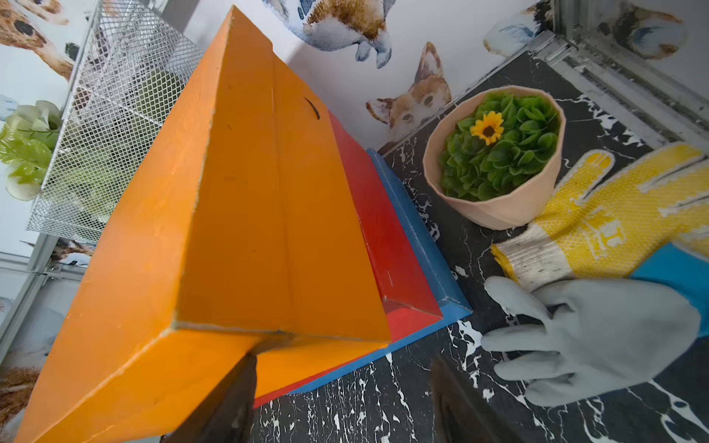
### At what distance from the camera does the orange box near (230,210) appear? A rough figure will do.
9cm.

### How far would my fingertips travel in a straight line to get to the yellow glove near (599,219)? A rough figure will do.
33cm.

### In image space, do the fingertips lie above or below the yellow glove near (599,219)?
Below.

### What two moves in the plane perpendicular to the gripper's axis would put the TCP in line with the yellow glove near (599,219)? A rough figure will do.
27cm to the right, 3cm down.

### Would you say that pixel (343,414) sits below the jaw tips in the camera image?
Yes.

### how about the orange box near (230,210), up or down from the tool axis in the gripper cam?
Up.

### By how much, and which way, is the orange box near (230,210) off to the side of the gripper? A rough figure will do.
4cm to the left.

